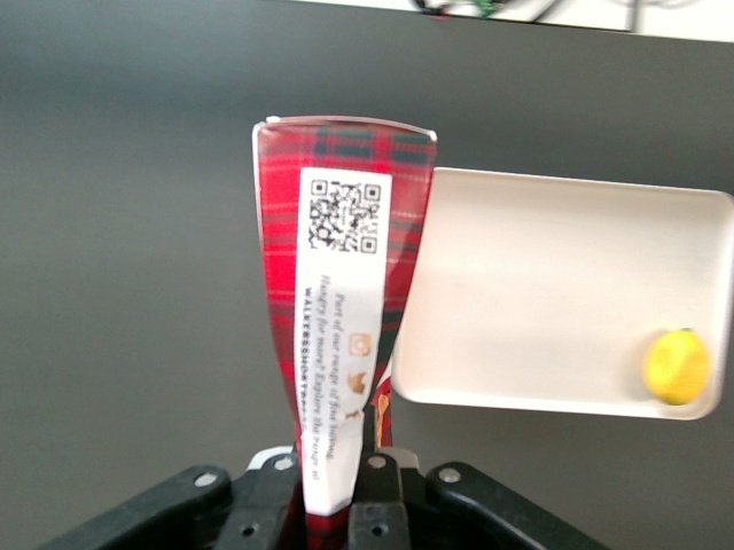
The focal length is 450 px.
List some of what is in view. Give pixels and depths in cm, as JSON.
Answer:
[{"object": "tray", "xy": [551, 288], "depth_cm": 50.8}, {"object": "red cookie box", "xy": [338, 298], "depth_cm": 9.7}, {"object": "lemon", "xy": [678, 367], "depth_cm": 47.5}]

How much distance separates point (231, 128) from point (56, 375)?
0.342 metres

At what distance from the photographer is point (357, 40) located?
1.612 feet

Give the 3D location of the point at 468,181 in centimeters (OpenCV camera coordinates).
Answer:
(11.0, -11.2, 49.9)

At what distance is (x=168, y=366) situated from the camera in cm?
50.4

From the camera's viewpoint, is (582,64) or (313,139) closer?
(313,139)

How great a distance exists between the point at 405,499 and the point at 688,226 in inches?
21.52

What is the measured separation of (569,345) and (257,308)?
1.180ft

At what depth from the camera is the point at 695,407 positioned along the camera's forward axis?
1.689 feet

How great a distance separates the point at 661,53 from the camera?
1.627ft

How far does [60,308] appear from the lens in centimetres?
49.9

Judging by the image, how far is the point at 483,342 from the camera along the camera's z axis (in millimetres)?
509

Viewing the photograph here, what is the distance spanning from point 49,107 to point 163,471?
1.407 ft

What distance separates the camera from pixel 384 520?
0.086 metres

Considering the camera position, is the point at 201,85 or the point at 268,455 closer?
the point at 268,455

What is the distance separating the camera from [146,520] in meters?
0.093

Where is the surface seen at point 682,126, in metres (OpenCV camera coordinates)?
(0.354, -0.175, 0.501)

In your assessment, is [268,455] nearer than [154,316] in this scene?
Yes
